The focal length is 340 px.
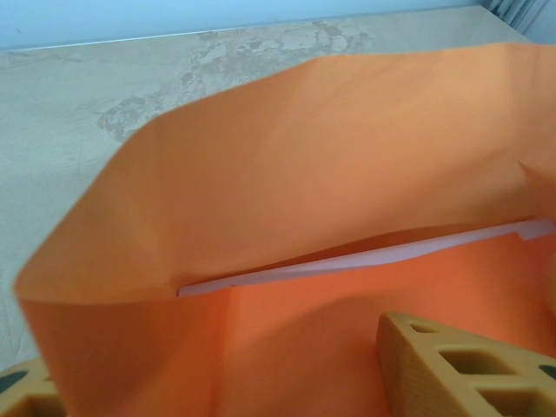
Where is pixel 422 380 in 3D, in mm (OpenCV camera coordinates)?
(28, 33, 64)

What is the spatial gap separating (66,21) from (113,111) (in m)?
0.207

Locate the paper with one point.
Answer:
[330, 166]

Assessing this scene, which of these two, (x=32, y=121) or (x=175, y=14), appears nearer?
(x=32, y=121)

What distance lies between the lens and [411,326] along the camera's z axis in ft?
0.269

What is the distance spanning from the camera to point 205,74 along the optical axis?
0.400 meters

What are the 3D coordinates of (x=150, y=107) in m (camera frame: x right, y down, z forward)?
(-0.131, -0.105, 0.357)

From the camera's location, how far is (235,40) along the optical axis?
45.0cm

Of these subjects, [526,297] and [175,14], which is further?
[175,14]

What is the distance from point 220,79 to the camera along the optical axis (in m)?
0.398

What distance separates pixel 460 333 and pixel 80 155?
331 mm

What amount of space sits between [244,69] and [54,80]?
21.2cm

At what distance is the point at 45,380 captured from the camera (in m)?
0.062

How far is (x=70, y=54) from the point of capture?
394 millimetres

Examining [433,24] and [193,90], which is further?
[433,24]

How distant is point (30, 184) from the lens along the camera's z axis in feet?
0.939

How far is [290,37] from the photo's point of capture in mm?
468

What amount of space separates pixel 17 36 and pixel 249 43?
0.301 meters
